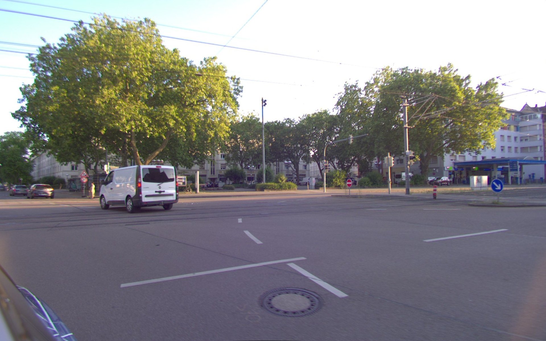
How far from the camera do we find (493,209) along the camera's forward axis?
11.3 metres

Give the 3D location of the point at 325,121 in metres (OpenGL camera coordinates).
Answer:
(13.28, 10.96, -66.12)

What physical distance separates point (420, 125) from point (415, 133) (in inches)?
90.0

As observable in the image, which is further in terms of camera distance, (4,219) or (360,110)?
(360,110)

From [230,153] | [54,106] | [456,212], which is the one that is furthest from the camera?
[230,153]

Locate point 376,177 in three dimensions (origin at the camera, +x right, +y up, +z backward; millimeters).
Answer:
(16002, -1120, -42285)

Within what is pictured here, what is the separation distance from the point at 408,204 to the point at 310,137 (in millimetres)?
59069

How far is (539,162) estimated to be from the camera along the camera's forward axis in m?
59.6

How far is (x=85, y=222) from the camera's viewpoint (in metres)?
9.43

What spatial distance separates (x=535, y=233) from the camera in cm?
679

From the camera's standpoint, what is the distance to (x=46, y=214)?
40.2 ft

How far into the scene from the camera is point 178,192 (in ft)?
38.7

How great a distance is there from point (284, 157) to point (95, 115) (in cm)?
5616

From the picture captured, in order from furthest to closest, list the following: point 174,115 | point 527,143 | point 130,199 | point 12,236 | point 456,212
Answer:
point 527,143 → point 174,115 → point 130,199 → point 456,212 → point 12,236

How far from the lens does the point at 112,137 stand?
36.6 metres

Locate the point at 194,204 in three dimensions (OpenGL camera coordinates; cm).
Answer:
(-447, -203, -1699)

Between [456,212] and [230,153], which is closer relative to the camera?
[456,212]

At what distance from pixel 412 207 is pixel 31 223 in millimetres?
14582

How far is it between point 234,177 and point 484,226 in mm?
44916

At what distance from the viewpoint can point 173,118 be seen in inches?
1174

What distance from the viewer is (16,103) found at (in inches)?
970

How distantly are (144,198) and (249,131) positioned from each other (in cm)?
5456

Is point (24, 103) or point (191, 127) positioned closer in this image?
point (24, 103)
